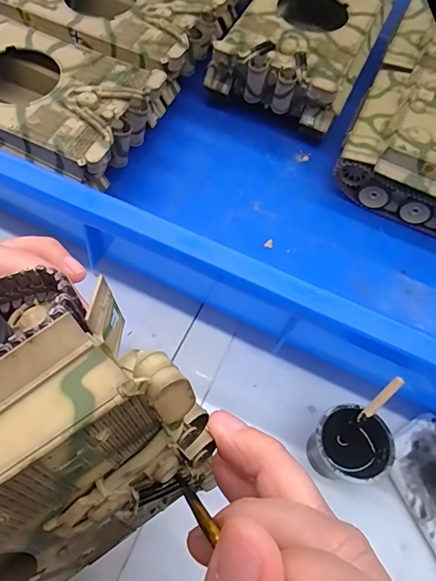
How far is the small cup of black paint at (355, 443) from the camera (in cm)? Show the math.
Endpoints: (306, 445), (394, 445)
Actual size ≈ 4.6 cm
Size in pixels = 394 - 306 = 88 px
Focal length ≈ 440 px
Distance from the camera = focal length × actual size / size in pixels = 440 × 4.6 / 88 = 23.0 cm
